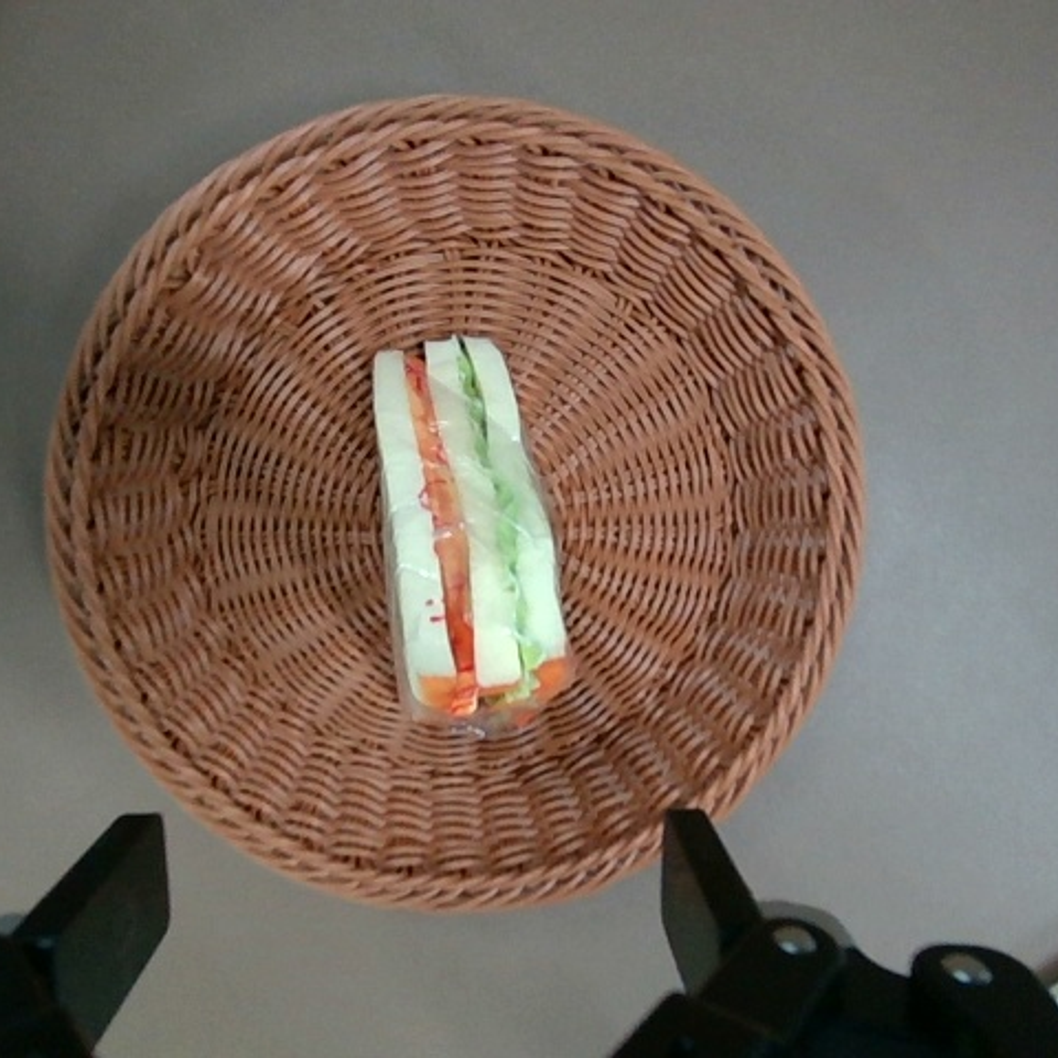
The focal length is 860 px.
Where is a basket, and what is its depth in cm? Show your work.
Pixel: (393, 225)
Opposite edges: (47, 503), (860, 503)
Apparent size = 860 - 47 = 813 px
Real size ≈ 28.9 cm
Depth = focal length · real size / apparent size = 860 · 28.9 / 813 = 30.6 cm
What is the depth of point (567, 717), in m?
0.36
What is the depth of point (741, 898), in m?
0.12
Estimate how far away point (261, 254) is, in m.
0.31
